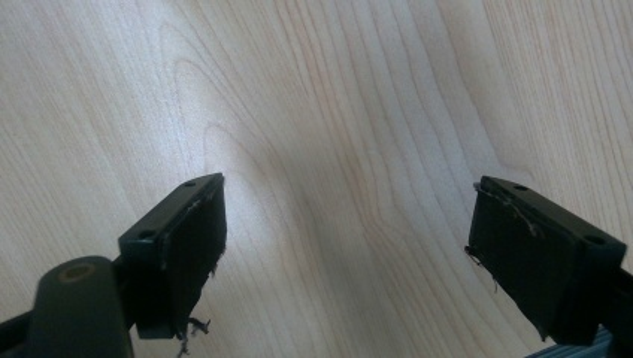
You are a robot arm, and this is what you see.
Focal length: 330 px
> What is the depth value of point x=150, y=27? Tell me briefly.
From the viewpoint of this photo, point x=150, y=27 is 13.1 centimetres away.
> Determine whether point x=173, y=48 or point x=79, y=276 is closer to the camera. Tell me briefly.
For point x=173, y=48 versus point x=79, y=276, closer to the camera is point x=79, y=276.
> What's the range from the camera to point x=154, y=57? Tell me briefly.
From where the picture was taken, point x=154, y=57 is about 13.3 centimetres away.
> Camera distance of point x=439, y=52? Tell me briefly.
From where the picture was taken, point x=439, y=52 is about 14.1 centimetres away.
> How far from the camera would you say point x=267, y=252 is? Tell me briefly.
The range from the camera to point x=267, y=252 is 14.9 centimetres.
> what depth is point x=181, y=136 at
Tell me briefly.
Seen from the camera, point x=181, y=136 lies at a depth of 13.8 centimetres.
